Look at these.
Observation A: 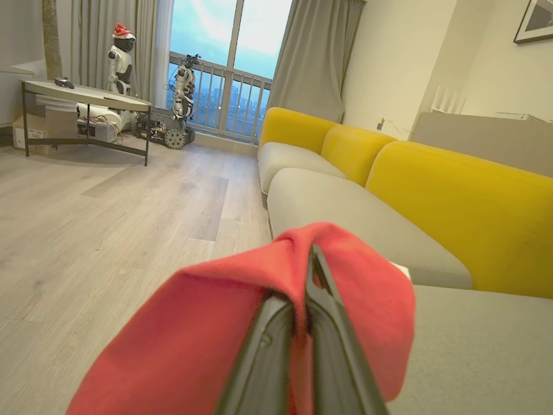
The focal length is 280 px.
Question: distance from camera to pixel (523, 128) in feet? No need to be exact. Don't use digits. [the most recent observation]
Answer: four feet

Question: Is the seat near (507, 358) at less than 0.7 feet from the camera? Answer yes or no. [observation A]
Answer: no

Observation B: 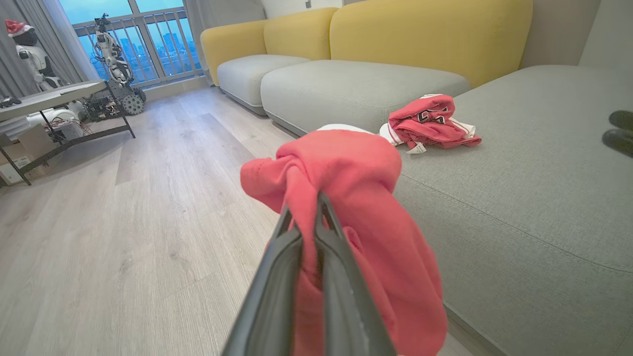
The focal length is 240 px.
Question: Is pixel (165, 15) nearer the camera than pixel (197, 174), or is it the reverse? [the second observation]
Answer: pixel (197, 174)

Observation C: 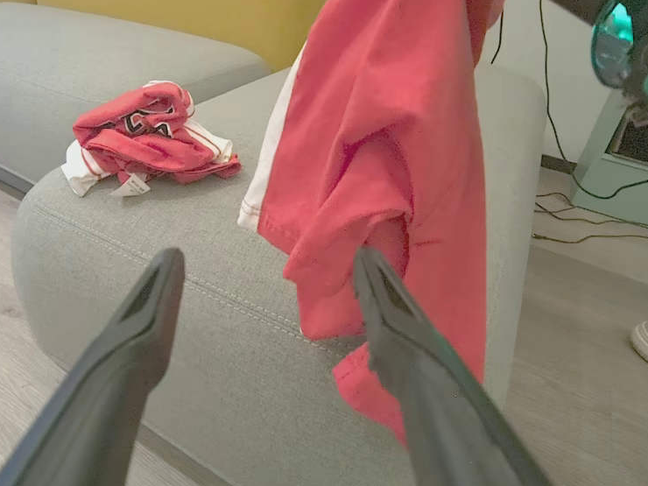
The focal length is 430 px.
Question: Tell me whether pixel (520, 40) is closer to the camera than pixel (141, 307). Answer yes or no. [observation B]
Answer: no

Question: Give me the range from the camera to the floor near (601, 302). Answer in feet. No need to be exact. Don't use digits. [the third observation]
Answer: three feet

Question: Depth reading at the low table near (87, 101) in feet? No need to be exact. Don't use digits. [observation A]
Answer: six feet

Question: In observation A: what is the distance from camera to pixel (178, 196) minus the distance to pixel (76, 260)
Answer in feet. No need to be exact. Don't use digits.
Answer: three feet

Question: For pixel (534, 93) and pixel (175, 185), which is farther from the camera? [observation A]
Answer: pixel (175, 185)

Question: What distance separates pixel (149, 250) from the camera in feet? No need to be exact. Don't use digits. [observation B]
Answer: three feet

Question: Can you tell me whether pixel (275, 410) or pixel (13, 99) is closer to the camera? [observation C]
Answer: pixel (275, 410)

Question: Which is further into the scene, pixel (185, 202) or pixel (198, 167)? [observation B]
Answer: pixel (198, 167)

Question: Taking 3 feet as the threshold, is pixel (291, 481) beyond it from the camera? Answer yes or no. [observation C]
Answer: no

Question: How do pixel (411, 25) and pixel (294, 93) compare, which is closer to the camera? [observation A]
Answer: pixel (411, 25)

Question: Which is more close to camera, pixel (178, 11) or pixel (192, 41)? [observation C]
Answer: pixel (192, 41)

